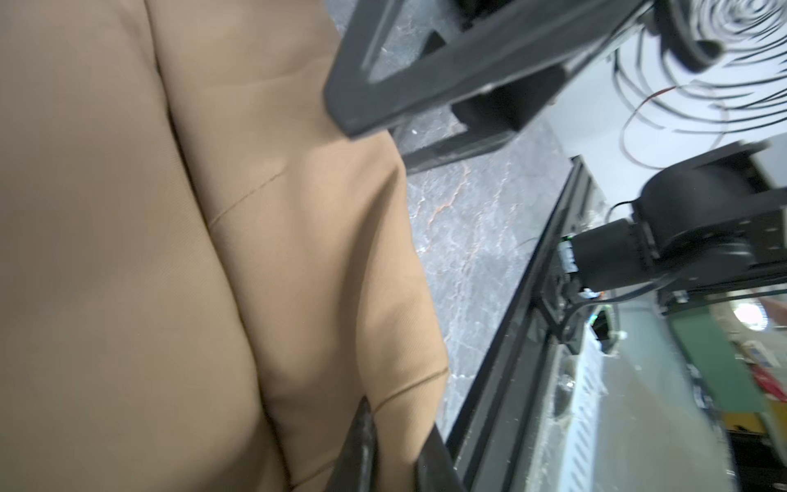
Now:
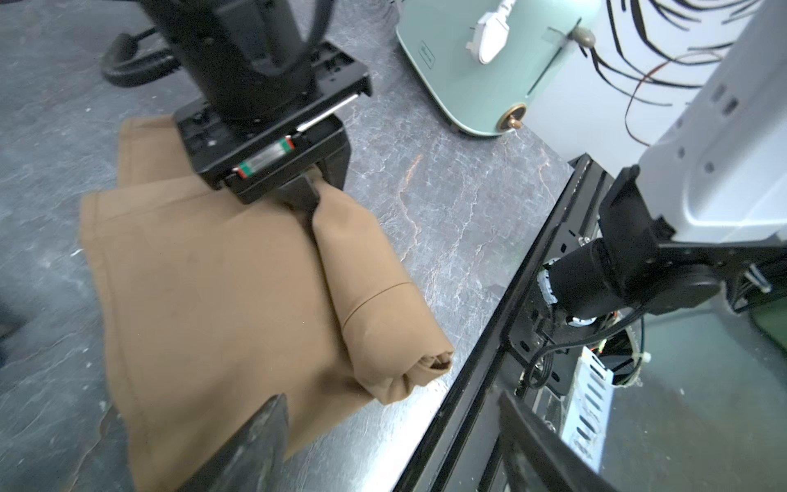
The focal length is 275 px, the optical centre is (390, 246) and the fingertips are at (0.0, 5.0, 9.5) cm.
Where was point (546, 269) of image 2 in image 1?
[566, 240]
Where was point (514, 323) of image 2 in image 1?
[543, 282]
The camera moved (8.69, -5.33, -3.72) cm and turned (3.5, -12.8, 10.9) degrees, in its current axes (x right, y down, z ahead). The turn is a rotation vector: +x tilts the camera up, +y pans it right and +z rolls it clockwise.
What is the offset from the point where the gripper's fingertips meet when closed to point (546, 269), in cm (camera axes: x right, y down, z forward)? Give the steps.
In image 1: (566, 240)
Lens distortion: small
With the camera's turn undone = (566, 240) rotated by (-3.5, 12.8, -10.9) degrees = (664, 211)
Disparity in x = 664 - 546 = 118 px
Pixels from centre = 664 - 390 = 274 px
Depth = (focal length · move right - pixels from centre · move ahead) / disparity = (275 · 8.69 - 274 · (-3.72)) / 118 = (2389.75 - (-1019.28)) / 118 = 3409.03 / 118 = 28.9 cm
Right of the camera ≈ 16.3 cm
Down from the camera ≈ 2.2 cm
From the fingertips = (right, down, depth) - fingertips = (16.3, 2.2, 28.9) - (0.0, 5.0, 9.5) = (16.3, -2.8, 19.4) cm
Would closing now pinch that exact spot? no
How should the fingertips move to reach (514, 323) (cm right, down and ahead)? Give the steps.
In image 1: (543, 282)
Lens distortion: small
With the camera's turn undone = (543, 282) rotated by (-3.5, 12.8, -10.9) degrees = (645, 265)
Disparity in x = 645 - 514 = 131 px
Pixels from centre = 645 - 390 = 255 px
Depth = (focal length · move right - pixels from centre · move ahead) / disparity = (275 · 8.69 - 255 · (-3.72)) / 131 = (2389.75 - (-948.6)) / 131 = 3338.35 / 131 = 25.5 cm
Right of the camera ≈ 11.4 cm
Down from the camera ≈ 6.7 cm
From the fingertips = (right, down, depth) - fingertips = (11.4, 6.7, 25.5) - (0.0, 5.0, 9.5) = (11.4, 1.7, 16.0) cm
Would closing now pinch that exact spot? no
